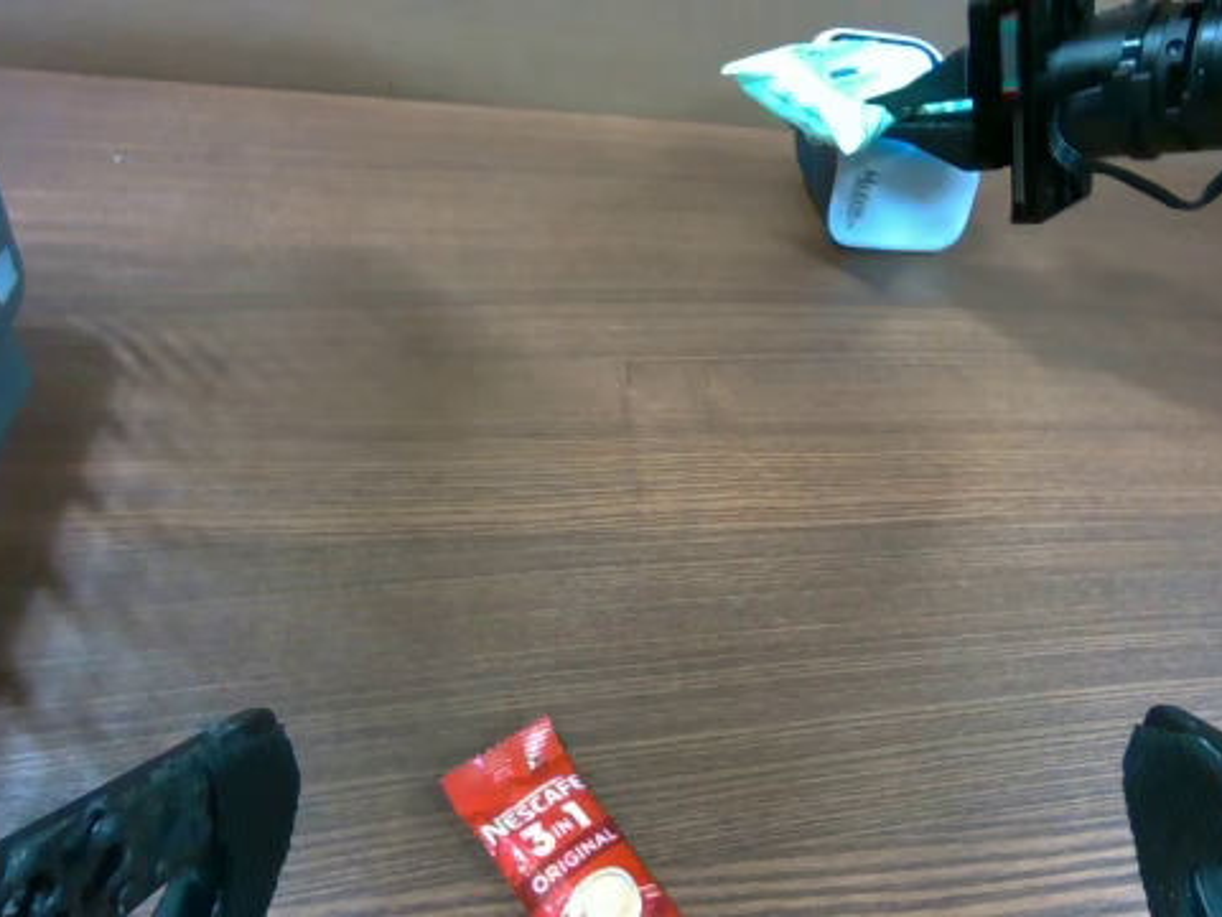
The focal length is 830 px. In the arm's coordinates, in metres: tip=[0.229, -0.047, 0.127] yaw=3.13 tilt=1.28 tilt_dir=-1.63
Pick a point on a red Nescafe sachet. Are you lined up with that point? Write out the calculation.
Red Nescafe sachet: at (540, 829)
Going straight down, the gripper lands: below the image
Offset right in the image ≈ -0.025 m
Offset up in the image ≈ 0.044 m
Image right, in the arm's axes = (cos(yaw), sin(yaw)) = (cos(3.13), sin(3.13)) = (-1.000, 0.012)
Image up, in the arm's axes = (-sin(yaw), cos(yaw)) = (-0.012, -1.000)
Move = offset right · image right + offset up · image up = -0.025 · (-1.000, 0.012) + 0.044 · (-0.012, -1.000) = (0.024, -0.044) m
Goal = tip + move = (0.229, -0.047) + (0.024, -0.044) = (0.253, -0.091) m
Length of the move = √(0.024² + (-0.044)²) = 0.050 m
Lined up (within 0.02 m)? 0.050 ≥ 0.02, so no
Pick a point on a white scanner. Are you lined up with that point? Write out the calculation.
White scanner: at (894, 197)
Going straight down, the gripper lands: below the image
Offset right in the image ≈ 0.117 m
Offset up in the image ≈ 0.399 m
Image right, in the arm's axes = (cos(yaw), sin(yaw)) = (cos(3.13), sin(3.13)) = (-1.000, 0.012)
Image up, in the arm's axes = (-sin(yaw), cos(yaw)) = (-0.012, -1.000)
Move = offset right · image right + offset up · image up = 0.117 · (-1.000, 0.012) + 0.399 · (-0.012, -1.000) = (-0.122, -0.398) m
Goal = tip + move = (0.229, -0.047) + (-0.122, -0.398) = (0.107, -0.445) m
Length of the move = √((-0.122)² + (-0.398)²) = 0.416 m
Lined up (within 0.02 m)? 0.416 ≥ 0.02, so no
